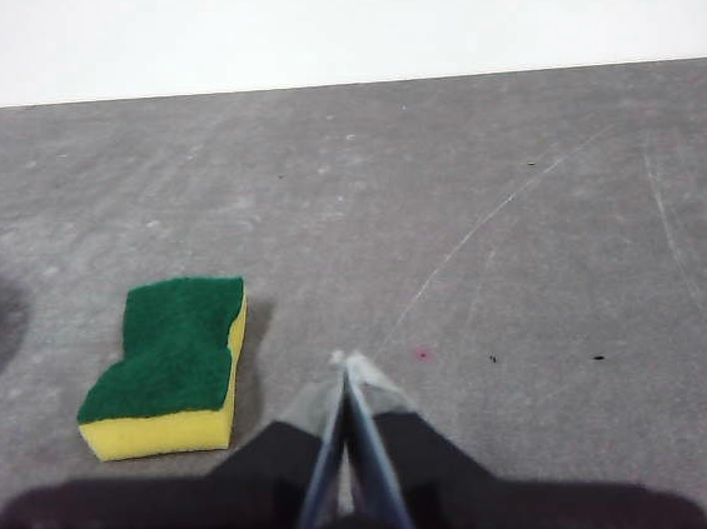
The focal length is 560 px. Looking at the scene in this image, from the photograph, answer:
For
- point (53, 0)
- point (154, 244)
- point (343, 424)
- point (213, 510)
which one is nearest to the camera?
point (213, 510)

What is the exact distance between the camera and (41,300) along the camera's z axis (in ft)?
1.272

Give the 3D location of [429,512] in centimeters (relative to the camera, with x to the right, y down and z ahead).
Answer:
(0.8, 2.7, 6.3)

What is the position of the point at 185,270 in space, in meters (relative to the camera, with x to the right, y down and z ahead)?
(-0.120, 0.005, 0.404)

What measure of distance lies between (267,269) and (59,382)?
145 mm

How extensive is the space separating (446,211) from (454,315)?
12.6 cm

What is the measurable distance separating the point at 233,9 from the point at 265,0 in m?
0.044

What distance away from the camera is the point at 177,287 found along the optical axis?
32.3cm

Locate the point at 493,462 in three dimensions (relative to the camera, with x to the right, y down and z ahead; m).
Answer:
(0.062, 0.087, 0.251)

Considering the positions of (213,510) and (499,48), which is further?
(499,48)

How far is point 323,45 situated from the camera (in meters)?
0.726

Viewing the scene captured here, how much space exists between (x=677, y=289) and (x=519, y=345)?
0.107 metres

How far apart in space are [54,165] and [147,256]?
0.855ft

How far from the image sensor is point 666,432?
0.256 meters

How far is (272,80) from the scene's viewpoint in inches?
29.83

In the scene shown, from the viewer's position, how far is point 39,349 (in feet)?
1.130

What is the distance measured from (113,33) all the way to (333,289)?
0.583 meters

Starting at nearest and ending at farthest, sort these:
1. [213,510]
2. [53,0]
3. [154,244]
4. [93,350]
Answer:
1. [213,510]
2. [93,350]
3. [154,244]
4. [53,0]

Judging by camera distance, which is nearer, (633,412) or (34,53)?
(633,412)

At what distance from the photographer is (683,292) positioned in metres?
0.332

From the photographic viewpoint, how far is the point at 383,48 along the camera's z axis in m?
0.720

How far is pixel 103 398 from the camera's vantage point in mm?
260

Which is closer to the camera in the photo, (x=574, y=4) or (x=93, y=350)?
(x=93, y=350)
